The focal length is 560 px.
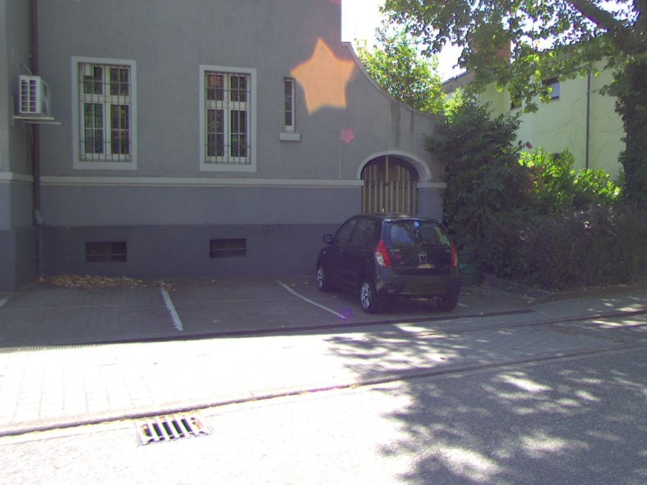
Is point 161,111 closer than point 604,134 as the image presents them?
Yes

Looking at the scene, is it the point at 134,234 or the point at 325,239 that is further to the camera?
the point at 134,234

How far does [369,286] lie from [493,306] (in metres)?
2.24

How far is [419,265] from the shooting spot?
8646 mm

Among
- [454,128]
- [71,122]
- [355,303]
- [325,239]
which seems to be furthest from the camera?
[454,128]

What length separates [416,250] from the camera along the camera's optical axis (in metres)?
8.61

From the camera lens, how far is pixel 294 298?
976 cm

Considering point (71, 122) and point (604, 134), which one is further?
point (604, 134)

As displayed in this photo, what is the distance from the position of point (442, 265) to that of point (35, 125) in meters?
8.42

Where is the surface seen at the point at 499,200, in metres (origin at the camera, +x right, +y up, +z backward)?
(4.32, 0.98, -13.47)

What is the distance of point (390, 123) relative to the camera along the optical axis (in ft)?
42.9

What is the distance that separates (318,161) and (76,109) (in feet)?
17.0

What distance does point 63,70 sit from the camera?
37.1 ft

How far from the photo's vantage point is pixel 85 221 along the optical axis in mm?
11607

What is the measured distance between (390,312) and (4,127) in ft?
24.1

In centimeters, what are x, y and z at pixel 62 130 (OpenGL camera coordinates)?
(-526, 218, -1135)

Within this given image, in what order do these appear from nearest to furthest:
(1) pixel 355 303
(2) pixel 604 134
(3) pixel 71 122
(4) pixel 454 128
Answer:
1. (1) pixel 355 303
2. (3) pixel 71 122
3. (4) pixel 454 128
4. (2) pixel 604 134

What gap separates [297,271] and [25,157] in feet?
19.5

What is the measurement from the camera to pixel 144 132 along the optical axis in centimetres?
1178

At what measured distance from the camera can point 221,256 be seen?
12324 mm

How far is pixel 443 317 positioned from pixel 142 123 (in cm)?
742

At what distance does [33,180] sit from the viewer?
11.3 m

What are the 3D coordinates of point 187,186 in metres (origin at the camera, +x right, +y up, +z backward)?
(-2.92, 1.16, -12.06)
